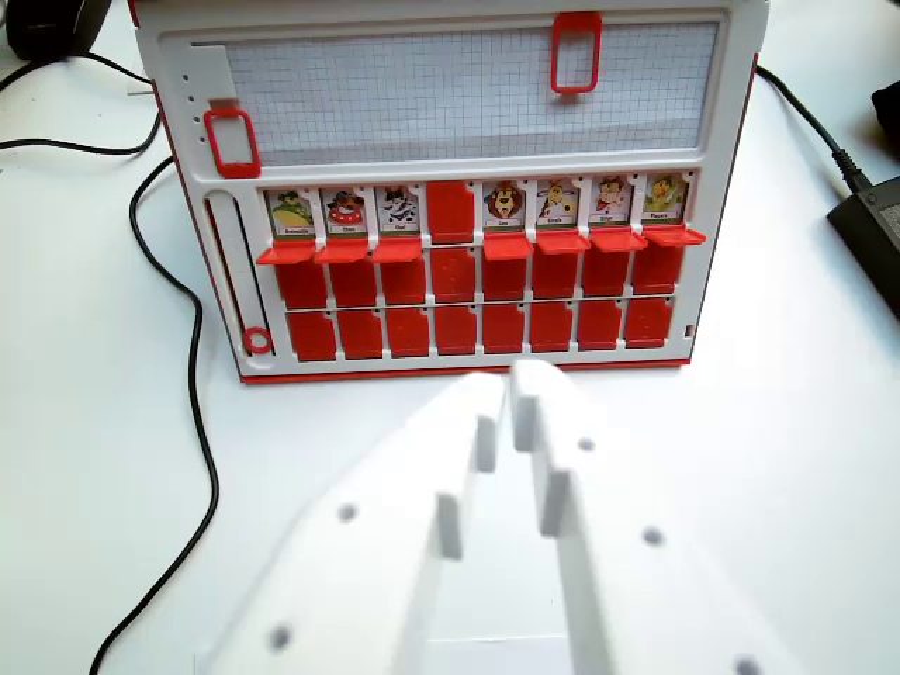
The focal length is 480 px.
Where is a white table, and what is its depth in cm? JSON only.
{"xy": [85, 393], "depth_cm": 32.7}
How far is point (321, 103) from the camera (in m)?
0.25
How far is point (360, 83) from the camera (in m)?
0.25
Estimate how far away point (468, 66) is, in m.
0.24
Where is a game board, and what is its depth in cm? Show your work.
Pixel: (464, 198)
Endpoints: (186, 191), (726, 191)
Apparent span = 726 - 186 = 540 px
True span ≈ 29.9 cm
Distance from the camera = focal length · true span / apparent span = 480 · 29.9 / 540 = 26.6 cm
